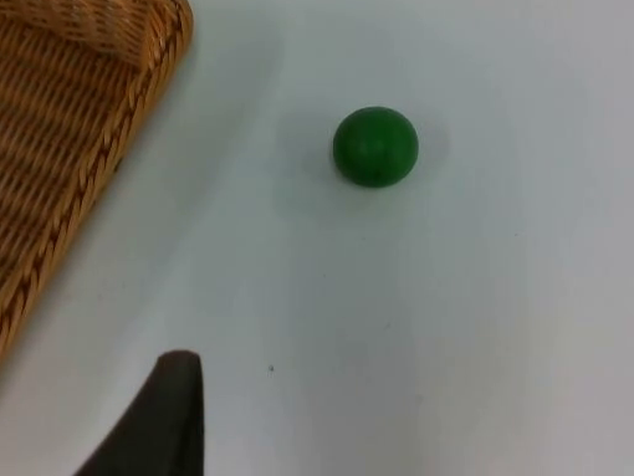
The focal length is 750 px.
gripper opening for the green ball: 4.3 centimetres
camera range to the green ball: 38.3 centimetres
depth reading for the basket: 44.2 centimetres
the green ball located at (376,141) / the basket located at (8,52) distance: 21.9 centimetres
